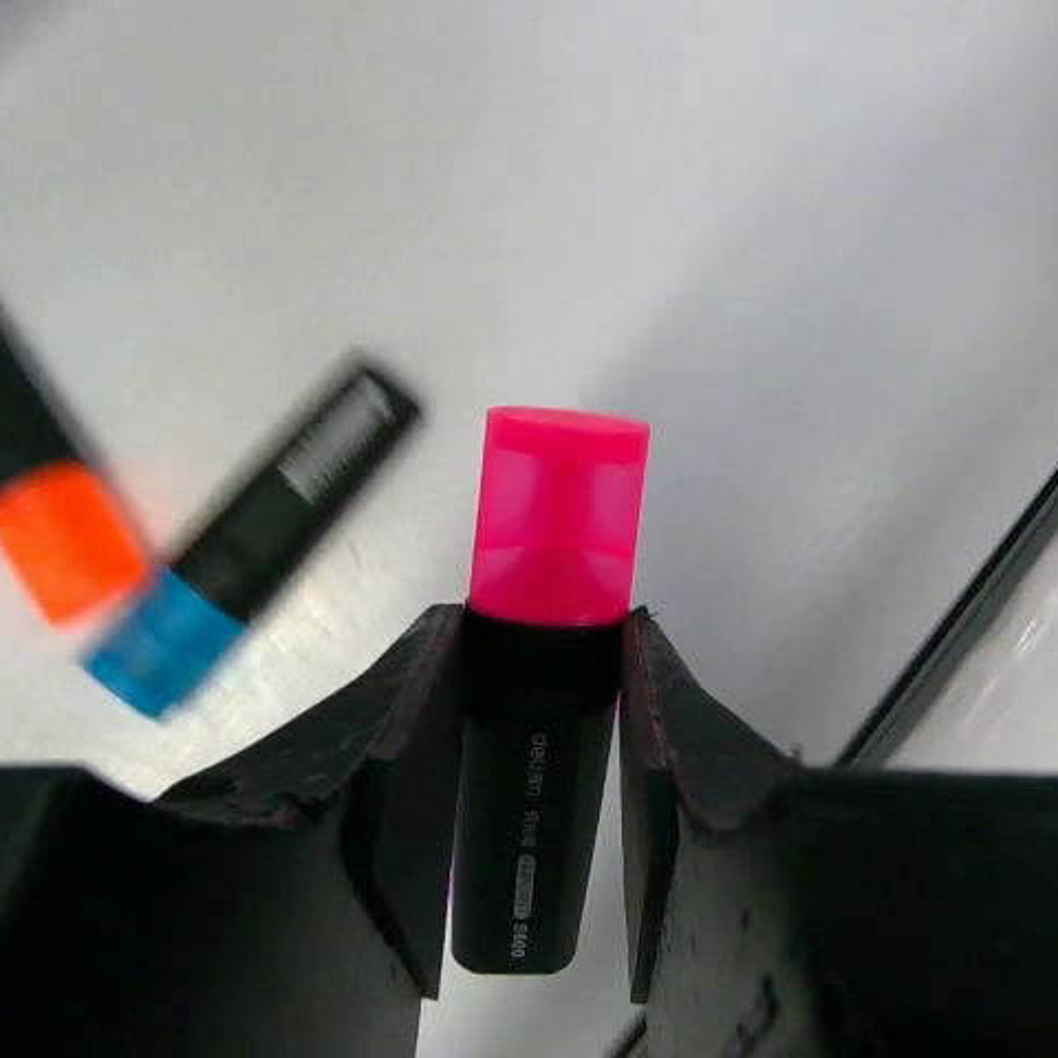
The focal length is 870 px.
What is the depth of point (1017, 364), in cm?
27.2
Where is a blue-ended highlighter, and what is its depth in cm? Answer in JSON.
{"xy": [153, 660], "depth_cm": 21.2}
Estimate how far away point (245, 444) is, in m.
0.233
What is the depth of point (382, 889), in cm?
8.3
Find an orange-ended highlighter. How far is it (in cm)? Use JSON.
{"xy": [56, 523], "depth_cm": 21.0}
